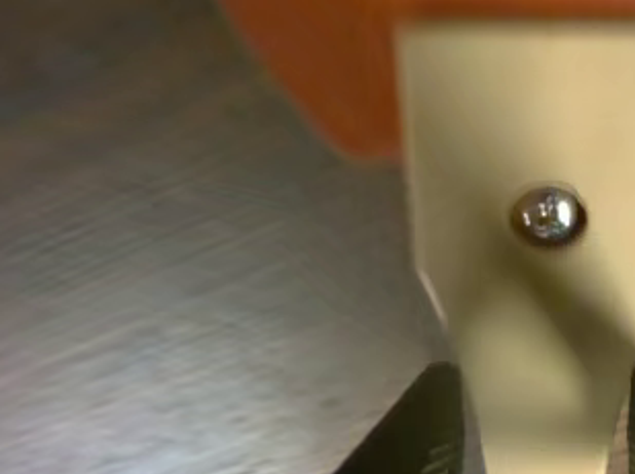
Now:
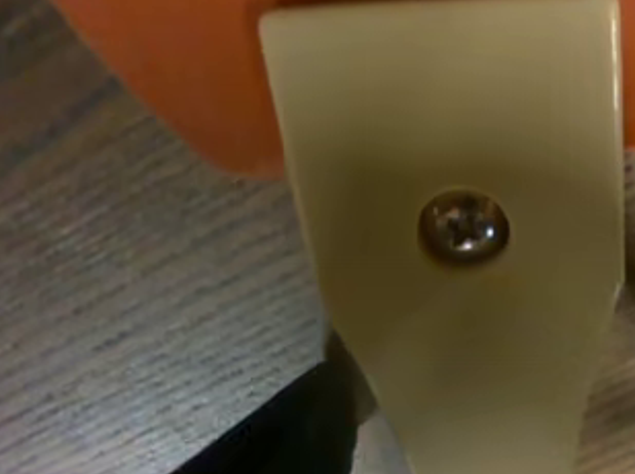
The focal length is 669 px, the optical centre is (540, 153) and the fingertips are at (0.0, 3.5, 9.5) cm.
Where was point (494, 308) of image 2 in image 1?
[565, 286]
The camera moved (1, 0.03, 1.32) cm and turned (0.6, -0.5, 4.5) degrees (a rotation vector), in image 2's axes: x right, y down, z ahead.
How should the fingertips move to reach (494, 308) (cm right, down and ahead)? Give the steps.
Match in image 1: (565, 286)
Lens distortion: small
Corrected for the turn = (565, 286) rotated by (-0.6, 0.5, -4.5) degrees = (582, 291)
Shift in x = 582 - 494 = 88 px
Pixels from centre = 582 - 540 = 42 px
Depth = (focal length · move right - pixels from centre · move ahead) / shift = (669 · 1 - 42 · 1.32) / 88 = (669 - 55.44) / 88 = 613.56 / 88 = 7.0 cm
Right of the camera = (x - centre x) · depth / focal length = (494 - 540) · 7.0 / 669 = -0.5 cm
Down from the camera = (y - centre y) · depth / focal length = (308 - 153) · 7.0 / 669 = 1.6 cm
From the fingertips = (right, down, depth) - fingertips = (-0.5, 1.6, 7.0) - (0.0, 3.5, 9.5) = (-0.5, -1.9, -2.5) cm
Is that point where the fingertips would close? no
